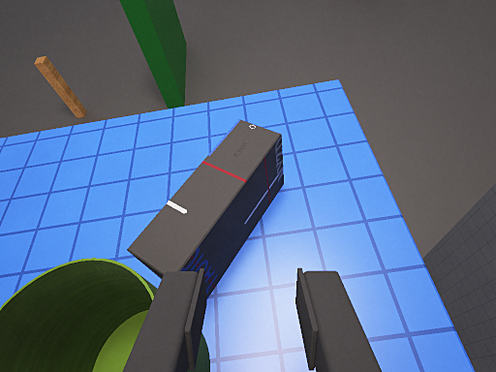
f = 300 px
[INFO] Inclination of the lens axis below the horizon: 55°
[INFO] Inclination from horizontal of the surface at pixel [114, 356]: 0°
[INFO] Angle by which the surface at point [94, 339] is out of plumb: 3°
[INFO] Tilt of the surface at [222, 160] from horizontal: 0°
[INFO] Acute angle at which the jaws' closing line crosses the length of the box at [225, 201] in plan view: 57°
